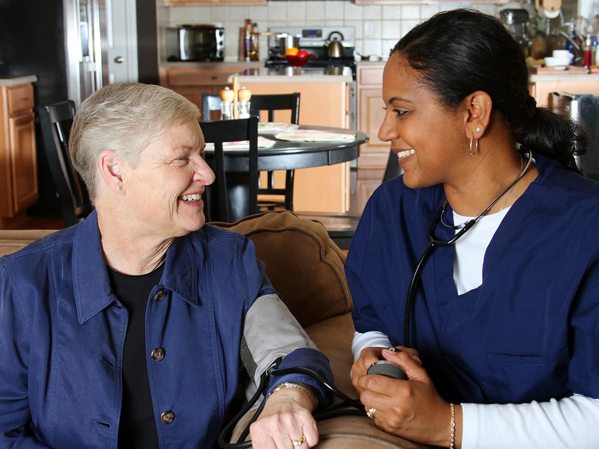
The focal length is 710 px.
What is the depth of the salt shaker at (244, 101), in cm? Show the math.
Endpoints: (244, 87), (244, 118)
True span ≈ 15.4 cm
Span in the image = 118 - 87 = 31 px
Distance from the camera = focal length · true span / span in the image = 710 · 15.4 / 31 = 352.7 cm
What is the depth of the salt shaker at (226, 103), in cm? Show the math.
Endpoints: (226, 86), (226, 120)
True span ≈ 16.1 cm
Span in the image = 120 - 86 = 34 px
Distance from the camera = focal length · true span / span in the image = 710 · 16.1 / 34 = 336.2 cm
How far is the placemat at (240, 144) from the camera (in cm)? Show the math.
Endpoints: (205, 148), (275, 141)
True span ≈ 30.1 cm
Span in the image = √((275 - 205)² + (148 - 141)²) = 70 px
Distance from the camera = focal length · true span / span in the image = 710 · 30.1 / 70 = 305.3 cm
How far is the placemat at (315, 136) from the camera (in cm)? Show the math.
Endpoints: (274, 135), (355, 135)
True span ≈ 36.9 cm
Span in the image = 355 - 274 = 81 px
Distance from the camera = focal length · true span / span in the image = 710 · 36.9 / 81 = 323.4 cm
